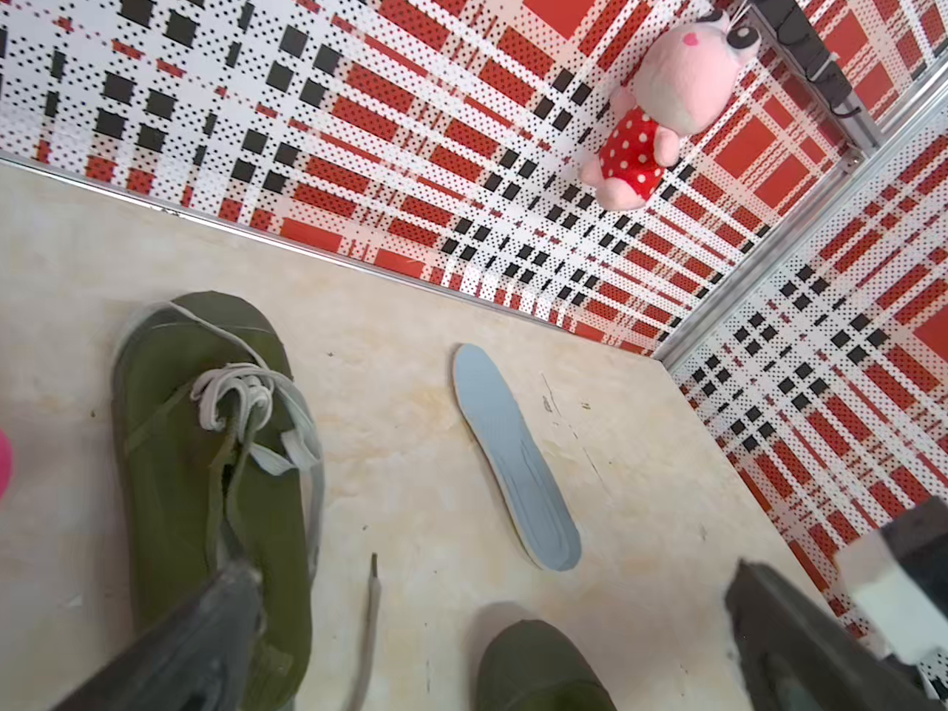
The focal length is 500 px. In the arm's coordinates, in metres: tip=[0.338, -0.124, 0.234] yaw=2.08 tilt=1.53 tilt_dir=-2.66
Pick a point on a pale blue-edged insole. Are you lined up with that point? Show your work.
Pale blue-edged insole: pixel (545, 526)
Where the gripper would land if lowered straight down: below the image
Offset right in the image ≈ 0.186 m
Offset up in the image ≈ 0.231 m
Image right, in the arm's axes = (cos(yaw), sin(yaw)) = (cos(2.08), sin(2.08)) = (-0.487, 0.873)
Image up, in the arm's axes = (-sin(yaw), cos(yaw)) = (-0.873, -0.487)
Move = offset right · image right + offset up · image up = 0.186 · (-0.487, 0.873) + 0.231 · (-0.873, -0.487) = (-0.292, 0.050) m
Target = tip + move = (0.338, -0.124) + (-0.292, 0.050) = (0.046, -0.074) m
Distance to move = √((-0.292)² + 0.050²) = 0.296 m
Lined up (within 0.02 m)? 0.296 ≥ 0.02, so no
